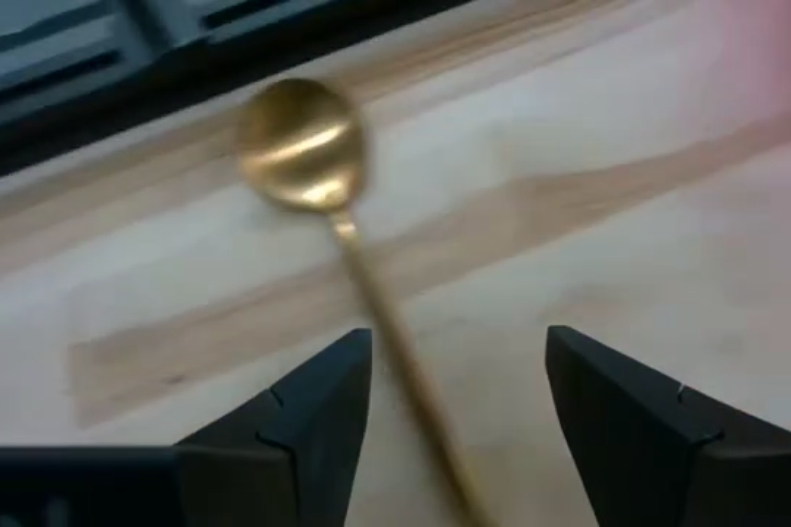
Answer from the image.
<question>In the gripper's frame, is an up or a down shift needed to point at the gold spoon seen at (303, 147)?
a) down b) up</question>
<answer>b)</answer>
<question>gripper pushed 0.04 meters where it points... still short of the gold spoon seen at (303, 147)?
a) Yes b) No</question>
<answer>a)</answer>
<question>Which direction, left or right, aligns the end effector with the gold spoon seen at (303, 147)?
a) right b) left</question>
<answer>b)</answer>
